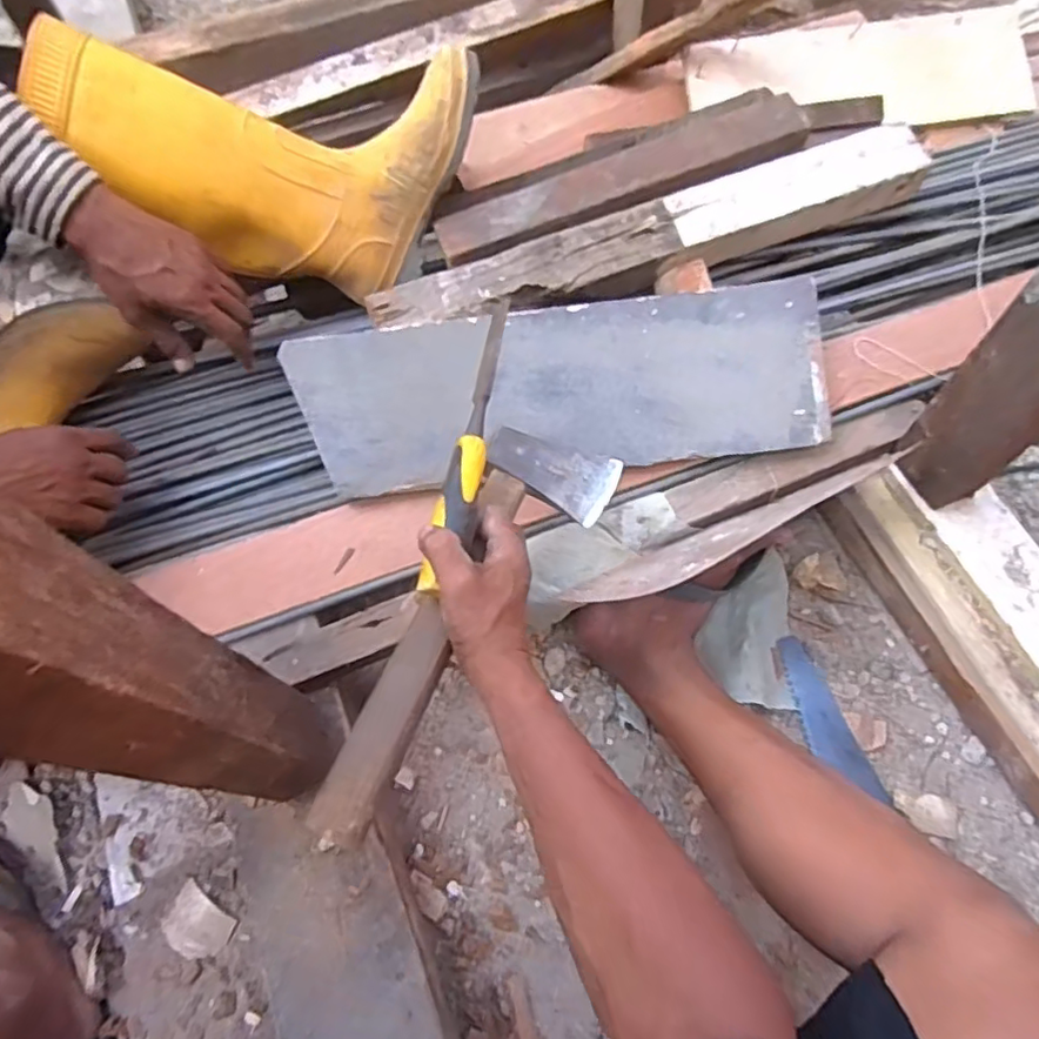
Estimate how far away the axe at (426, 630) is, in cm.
51.6
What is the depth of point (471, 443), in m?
0.526
